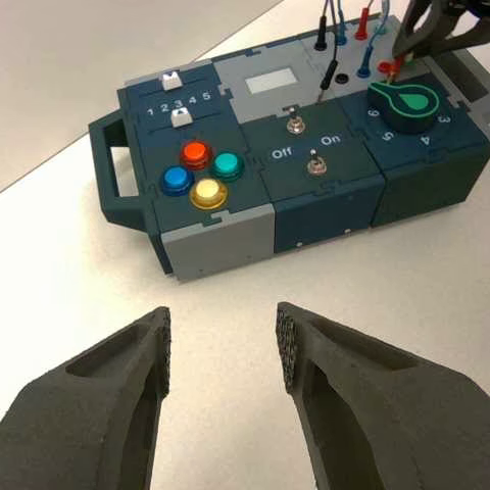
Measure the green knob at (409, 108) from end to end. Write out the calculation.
Physical size: about 5.4 cm
Opposite edges: (373, 106), (437, 111)
Apparent size = sqrt((437 - 373)^2 + (111 - 106)^2) = 64 px
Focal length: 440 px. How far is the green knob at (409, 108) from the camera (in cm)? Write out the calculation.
Depth = focal length * physical size / apparent size = 440 * 5.4 / 64 = 37.1 cm
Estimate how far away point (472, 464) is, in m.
0.069
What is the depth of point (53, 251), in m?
0.488
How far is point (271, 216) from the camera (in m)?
0.379
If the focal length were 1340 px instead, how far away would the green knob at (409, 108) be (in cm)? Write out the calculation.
Depth = focal length * physical size / apparent size = 1340 * 5.4 / 64 = 113.1 cm
